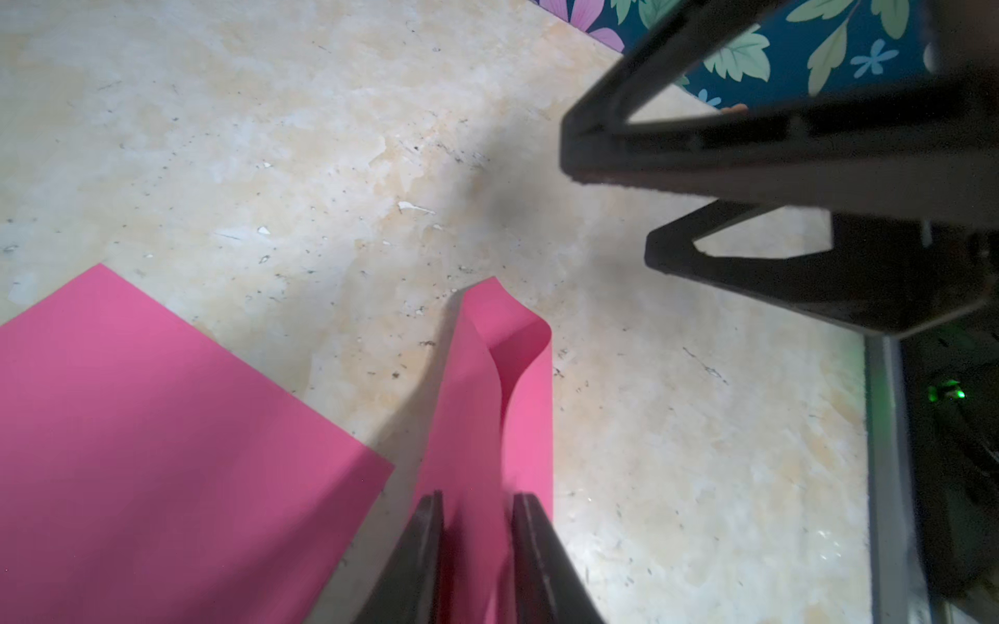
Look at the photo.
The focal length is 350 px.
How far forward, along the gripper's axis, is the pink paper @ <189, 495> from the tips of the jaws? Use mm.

14

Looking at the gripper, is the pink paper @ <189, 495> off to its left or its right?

left

